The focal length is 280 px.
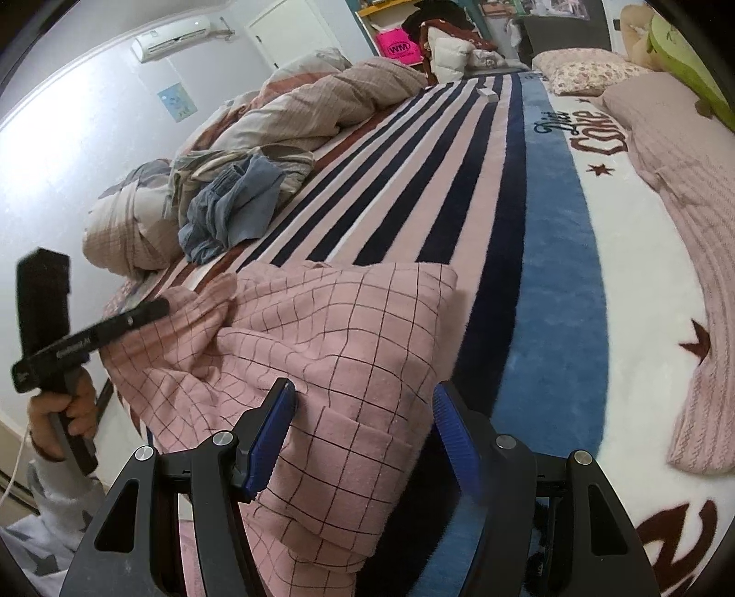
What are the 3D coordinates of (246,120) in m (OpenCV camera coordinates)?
(-0.317, -0.532, 0.606)

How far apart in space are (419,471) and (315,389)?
74 mm

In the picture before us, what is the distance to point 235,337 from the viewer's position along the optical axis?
0.615 feet

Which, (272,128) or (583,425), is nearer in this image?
(583,425)

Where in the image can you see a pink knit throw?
(680, 184)

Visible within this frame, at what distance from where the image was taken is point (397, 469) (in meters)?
0.115

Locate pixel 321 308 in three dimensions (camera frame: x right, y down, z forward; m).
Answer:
(-0.023, -0.002, 0.166)

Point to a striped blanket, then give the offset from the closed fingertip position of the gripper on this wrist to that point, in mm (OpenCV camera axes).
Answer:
[460,161], offset (140, -251, 216)

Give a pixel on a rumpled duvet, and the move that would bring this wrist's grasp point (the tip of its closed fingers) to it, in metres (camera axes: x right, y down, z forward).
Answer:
[331, 106], offset (-0.083, -0.614, 0.509)

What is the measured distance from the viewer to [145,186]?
52.2 centimetres

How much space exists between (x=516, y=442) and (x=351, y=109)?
2.914 ft

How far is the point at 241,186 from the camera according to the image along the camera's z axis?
15.40 inches

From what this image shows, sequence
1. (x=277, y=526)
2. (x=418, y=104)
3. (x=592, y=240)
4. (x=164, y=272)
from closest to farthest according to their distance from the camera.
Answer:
(x=277, y=526), (x=592, y=240), (x=164, y=272), (x=418, y=104)

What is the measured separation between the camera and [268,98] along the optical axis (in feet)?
2.088

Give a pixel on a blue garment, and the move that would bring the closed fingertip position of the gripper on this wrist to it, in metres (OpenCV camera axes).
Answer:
(234,207), offset (-0.210, -0.210, 0.285)

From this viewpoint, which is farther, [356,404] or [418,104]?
[418,104]

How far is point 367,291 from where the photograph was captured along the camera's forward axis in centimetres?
16.1

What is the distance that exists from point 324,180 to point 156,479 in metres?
0.541

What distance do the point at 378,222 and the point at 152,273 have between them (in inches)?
29.24

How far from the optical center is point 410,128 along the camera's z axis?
1.778 ft

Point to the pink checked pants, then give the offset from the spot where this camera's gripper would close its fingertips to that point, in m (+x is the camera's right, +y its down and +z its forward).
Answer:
(349,340), offset (-0.007, -0.022, 0.013)

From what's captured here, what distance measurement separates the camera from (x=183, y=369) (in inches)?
7.38
